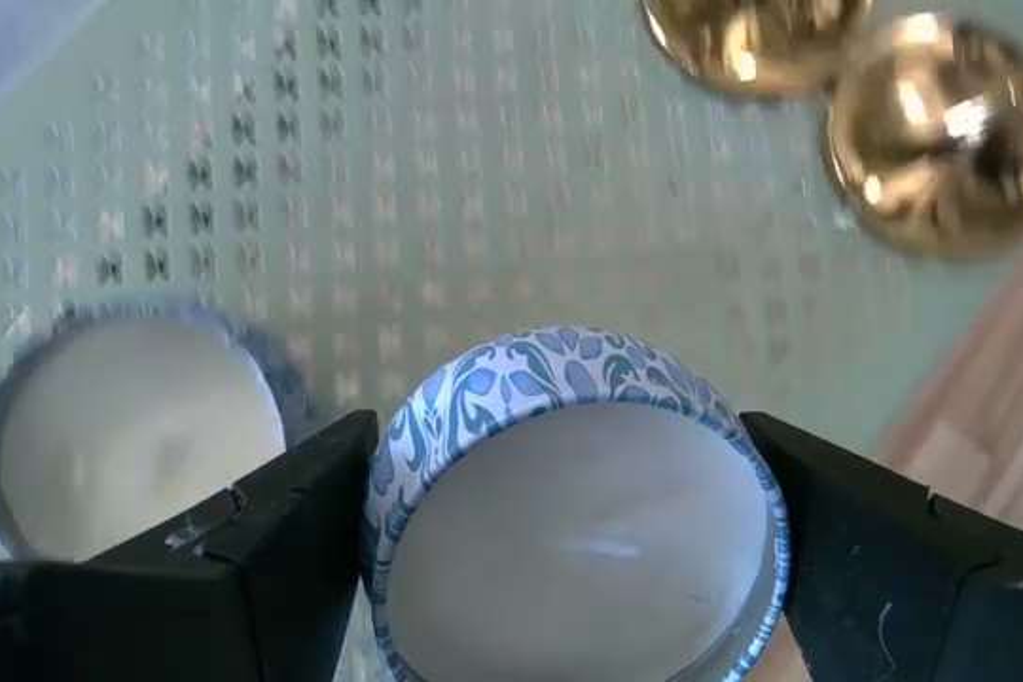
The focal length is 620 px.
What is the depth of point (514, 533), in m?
0.086
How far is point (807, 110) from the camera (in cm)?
32.4
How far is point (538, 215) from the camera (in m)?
0.308
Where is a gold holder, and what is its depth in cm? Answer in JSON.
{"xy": [756, 48], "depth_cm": 32.0}
